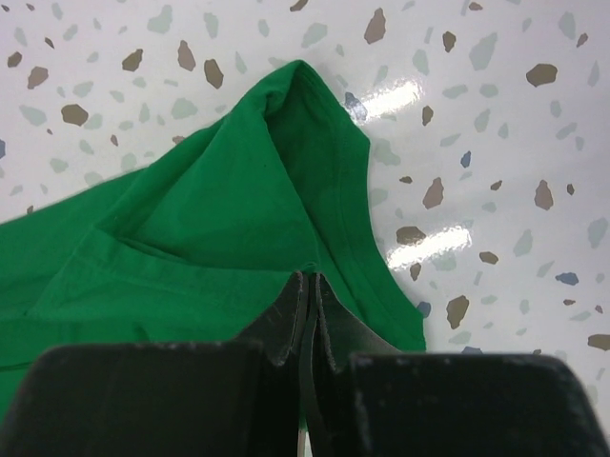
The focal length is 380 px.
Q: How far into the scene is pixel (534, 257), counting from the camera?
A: 26.7 cm
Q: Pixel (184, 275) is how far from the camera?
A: 27.5 cm
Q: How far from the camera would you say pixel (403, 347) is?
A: 27.6 cm
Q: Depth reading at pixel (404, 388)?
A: 3.1 cm
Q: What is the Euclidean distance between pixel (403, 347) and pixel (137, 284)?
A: 20.2 cm
